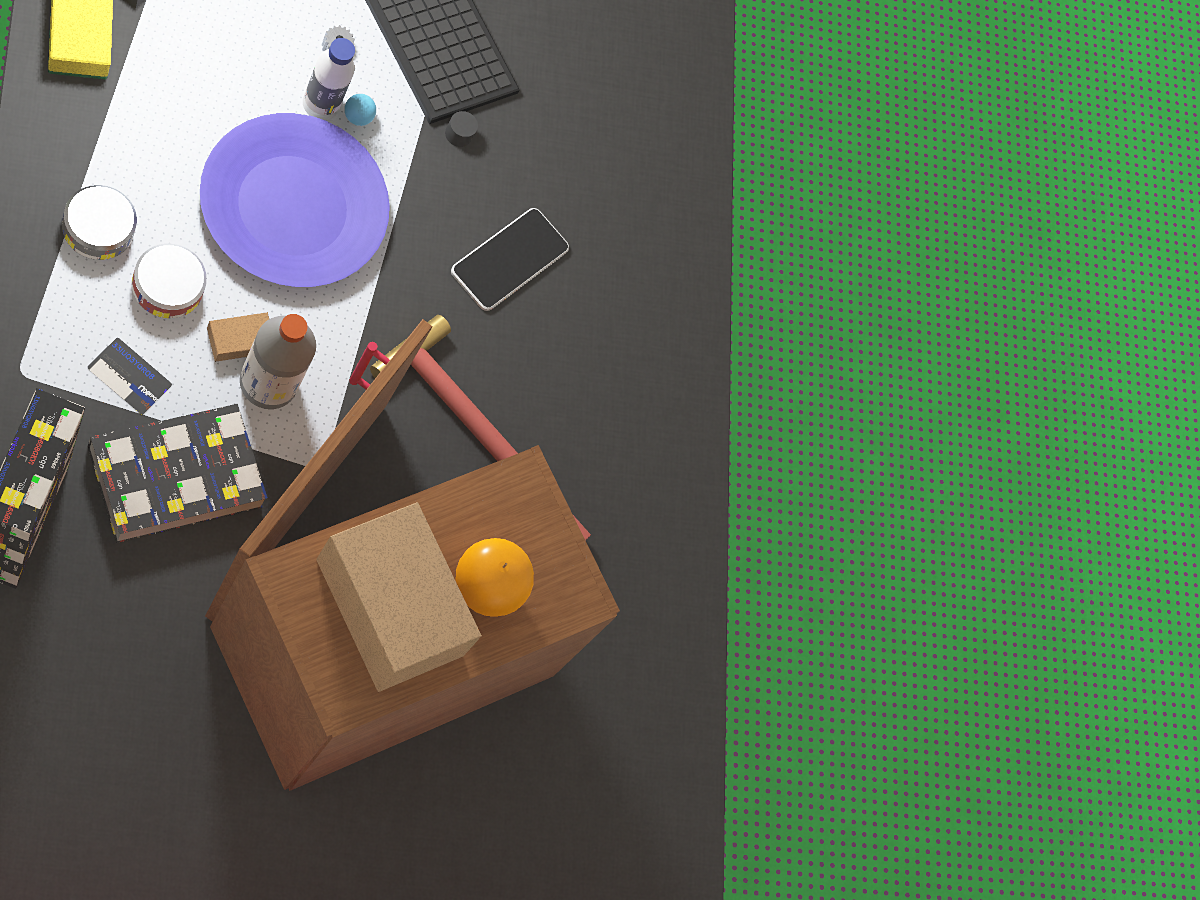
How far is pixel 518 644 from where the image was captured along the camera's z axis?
267.2cm

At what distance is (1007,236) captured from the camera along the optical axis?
4155 millimetres

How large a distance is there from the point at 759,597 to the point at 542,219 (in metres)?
0.90

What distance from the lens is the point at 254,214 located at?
9.957ft

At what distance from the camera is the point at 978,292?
410.2 centimetres

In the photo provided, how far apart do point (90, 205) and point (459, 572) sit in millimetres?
691

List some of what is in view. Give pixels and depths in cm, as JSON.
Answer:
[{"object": "can", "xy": [99, 222], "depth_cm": 294.0}, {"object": "cap", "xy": [461, 129], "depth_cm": 312.8}]

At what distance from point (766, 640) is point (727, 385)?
2.431ft

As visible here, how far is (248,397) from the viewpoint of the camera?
295.0 cm

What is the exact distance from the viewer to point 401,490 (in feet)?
9.76

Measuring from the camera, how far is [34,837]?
106.91 inches

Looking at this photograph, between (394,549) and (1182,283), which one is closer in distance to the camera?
(394,549)

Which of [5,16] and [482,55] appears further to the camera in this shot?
[5,16]

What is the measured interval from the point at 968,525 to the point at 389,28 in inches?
52.25

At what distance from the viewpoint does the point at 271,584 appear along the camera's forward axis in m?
2.62

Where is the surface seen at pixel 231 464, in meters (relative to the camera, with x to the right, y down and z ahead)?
(-0.425, 0.017, 2.887)

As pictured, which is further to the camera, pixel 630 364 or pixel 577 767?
pixel 630 364

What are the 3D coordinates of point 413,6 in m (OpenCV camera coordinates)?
(-0.237, -0.564, 3.182)
